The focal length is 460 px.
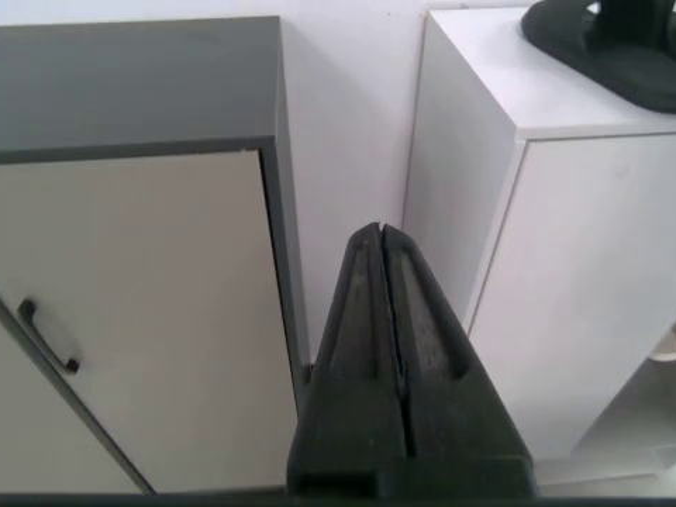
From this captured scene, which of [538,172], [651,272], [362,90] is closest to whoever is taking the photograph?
[538,172]

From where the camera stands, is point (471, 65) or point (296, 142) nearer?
point (471, 65)

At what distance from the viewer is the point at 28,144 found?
320 millimetres

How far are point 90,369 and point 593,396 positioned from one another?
621 mm

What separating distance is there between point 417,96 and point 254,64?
24.4cm

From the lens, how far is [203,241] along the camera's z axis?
38.5cm

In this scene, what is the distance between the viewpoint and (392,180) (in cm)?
67.4

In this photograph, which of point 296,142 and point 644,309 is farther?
point 296,142

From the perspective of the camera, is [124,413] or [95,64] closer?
[95,64]

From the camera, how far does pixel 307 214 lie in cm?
70.7

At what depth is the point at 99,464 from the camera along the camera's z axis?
0.618 m

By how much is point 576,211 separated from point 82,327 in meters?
0.463

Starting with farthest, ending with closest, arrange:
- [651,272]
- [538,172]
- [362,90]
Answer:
[362,90] > [651,272] > [538,172]

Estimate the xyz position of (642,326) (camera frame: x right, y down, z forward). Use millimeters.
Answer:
(341, 81, 506)

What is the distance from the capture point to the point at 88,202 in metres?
0.348

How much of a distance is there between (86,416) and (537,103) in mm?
573

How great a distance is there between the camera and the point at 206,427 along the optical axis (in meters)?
0.580

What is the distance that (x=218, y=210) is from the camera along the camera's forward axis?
1.202ft

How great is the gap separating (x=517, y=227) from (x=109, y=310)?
377mm

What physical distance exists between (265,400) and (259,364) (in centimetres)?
7.4

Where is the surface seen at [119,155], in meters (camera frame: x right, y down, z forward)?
(-0.153, -0.069, 0.325)

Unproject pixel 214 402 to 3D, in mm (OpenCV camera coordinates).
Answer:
(-146, 176, 543)

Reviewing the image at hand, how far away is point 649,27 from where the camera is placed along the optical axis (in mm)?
363
